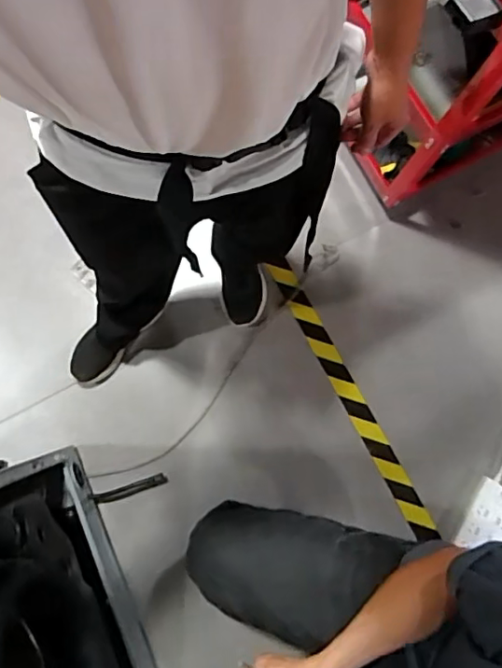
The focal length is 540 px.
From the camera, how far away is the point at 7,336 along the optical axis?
4.190ft

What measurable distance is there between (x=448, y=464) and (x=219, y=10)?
1176 mm

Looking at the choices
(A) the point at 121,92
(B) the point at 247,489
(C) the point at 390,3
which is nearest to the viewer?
(A) the point at 121,92

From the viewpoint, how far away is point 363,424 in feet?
4.083

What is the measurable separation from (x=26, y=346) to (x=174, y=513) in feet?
1.670

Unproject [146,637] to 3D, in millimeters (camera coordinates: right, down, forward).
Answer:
(-211, 601, 1177)

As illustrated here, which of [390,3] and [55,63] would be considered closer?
[55,63]

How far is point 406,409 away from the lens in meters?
1.268

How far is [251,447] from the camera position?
125.4 centimetres

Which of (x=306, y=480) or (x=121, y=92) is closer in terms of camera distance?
(x=121, y=92)

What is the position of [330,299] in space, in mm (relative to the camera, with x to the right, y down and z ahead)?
(189, -86, 1272)

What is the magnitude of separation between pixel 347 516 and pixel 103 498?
0.529 metres

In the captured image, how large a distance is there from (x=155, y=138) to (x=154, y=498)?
3.237ft

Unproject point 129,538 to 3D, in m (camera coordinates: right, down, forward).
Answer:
(-0.260, 0.427, 1.218)

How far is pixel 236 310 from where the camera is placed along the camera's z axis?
49.04 inches

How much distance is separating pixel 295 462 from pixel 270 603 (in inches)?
14.50

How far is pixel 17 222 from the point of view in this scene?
1.280 meters

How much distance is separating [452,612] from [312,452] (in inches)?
19.70

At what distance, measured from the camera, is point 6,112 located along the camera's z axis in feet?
4.245

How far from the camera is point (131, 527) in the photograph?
121.7cm

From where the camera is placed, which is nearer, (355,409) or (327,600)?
(327,600)

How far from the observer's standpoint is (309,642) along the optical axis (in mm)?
874

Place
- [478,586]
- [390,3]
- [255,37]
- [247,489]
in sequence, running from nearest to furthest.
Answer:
1. [255,37]
2. [390,3]
3. [478,586]
4. [247,489]
